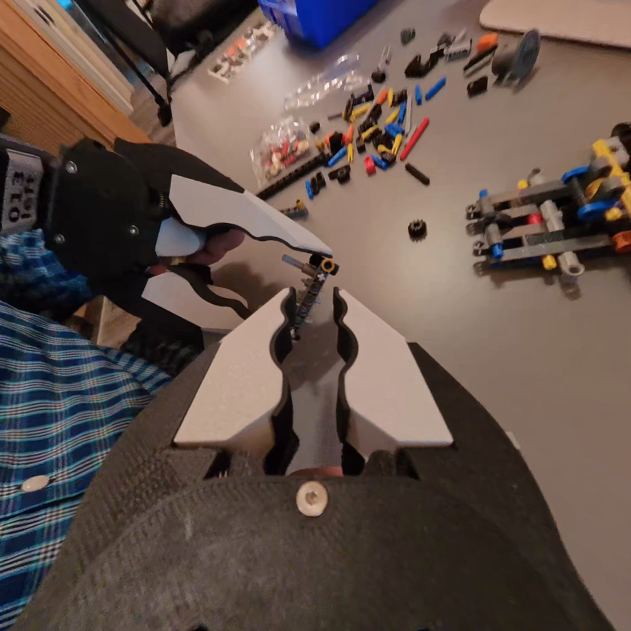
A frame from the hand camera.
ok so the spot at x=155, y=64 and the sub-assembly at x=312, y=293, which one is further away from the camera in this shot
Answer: spot at x=155, y=64
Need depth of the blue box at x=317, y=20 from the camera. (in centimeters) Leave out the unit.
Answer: 36.7
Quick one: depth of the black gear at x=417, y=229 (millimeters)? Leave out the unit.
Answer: 197
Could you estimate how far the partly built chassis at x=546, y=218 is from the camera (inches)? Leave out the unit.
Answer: 6.3
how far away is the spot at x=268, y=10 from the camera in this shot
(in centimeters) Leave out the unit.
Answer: 44.8
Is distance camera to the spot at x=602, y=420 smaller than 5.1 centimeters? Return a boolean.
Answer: False
